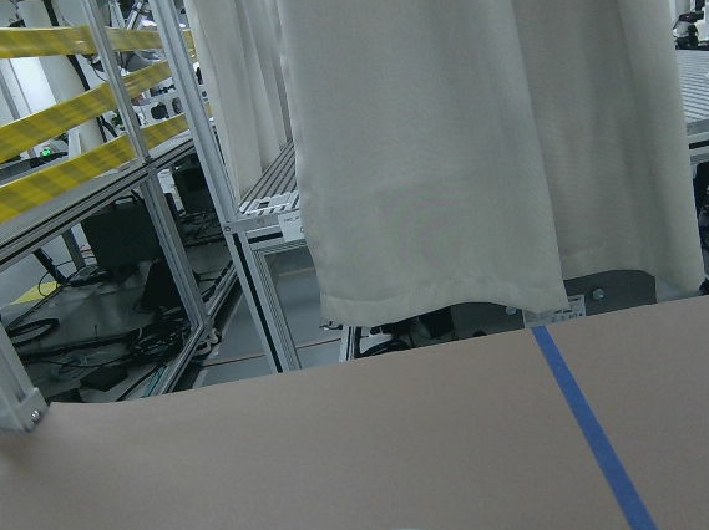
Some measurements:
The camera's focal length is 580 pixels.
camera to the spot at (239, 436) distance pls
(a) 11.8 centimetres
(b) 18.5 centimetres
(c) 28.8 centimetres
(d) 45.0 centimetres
(d) 45.0 centimetres
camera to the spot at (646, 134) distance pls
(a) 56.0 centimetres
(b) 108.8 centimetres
(a) 56.0 centimetres
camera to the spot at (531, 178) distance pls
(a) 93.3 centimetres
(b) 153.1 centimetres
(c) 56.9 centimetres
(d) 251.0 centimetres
(c) 56.9 centimetres
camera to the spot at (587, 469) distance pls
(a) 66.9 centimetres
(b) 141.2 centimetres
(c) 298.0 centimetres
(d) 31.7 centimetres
(d) 31.7 centimetres
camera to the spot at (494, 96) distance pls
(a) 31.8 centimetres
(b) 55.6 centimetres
(b) 55.6 centimetres
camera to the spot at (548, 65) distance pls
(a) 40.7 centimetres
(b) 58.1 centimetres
(b) 58.1 centimetres
